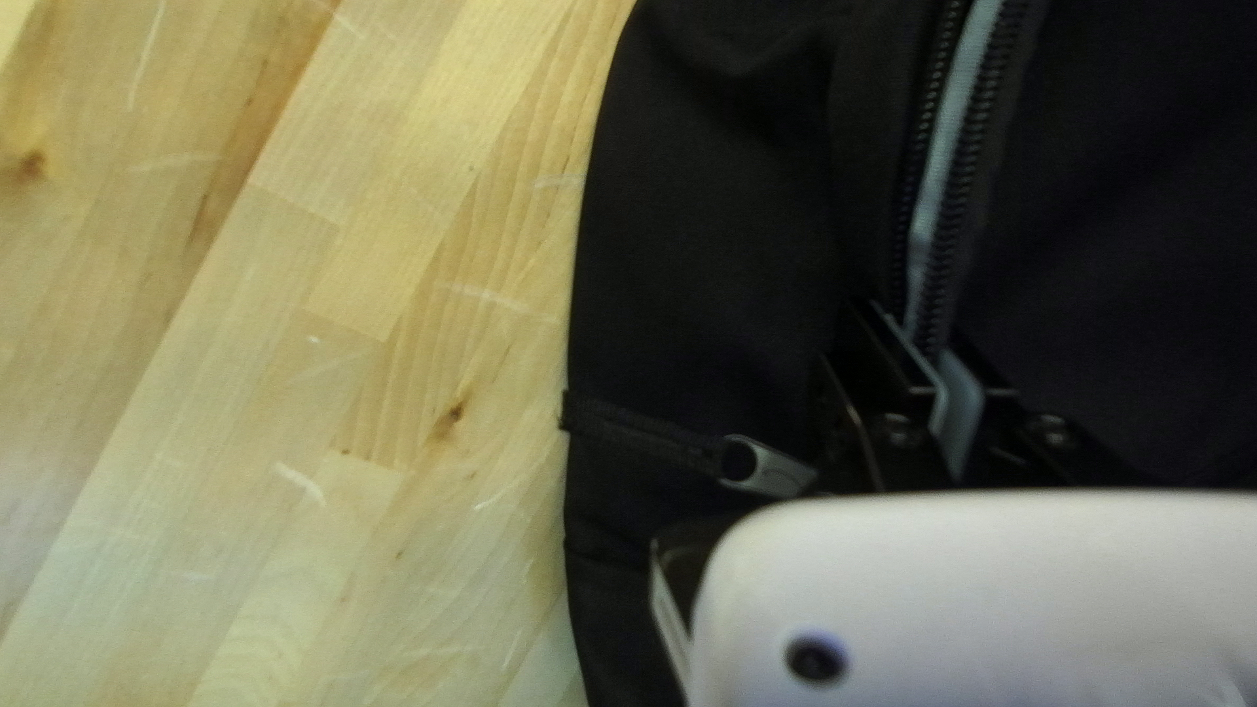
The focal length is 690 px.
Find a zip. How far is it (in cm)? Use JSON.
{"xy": [949, 136], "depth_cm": 13.3}
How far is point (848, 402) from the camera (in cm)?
13.0
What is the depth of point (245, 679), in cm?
24.0
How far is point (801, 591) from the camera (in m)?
0.071
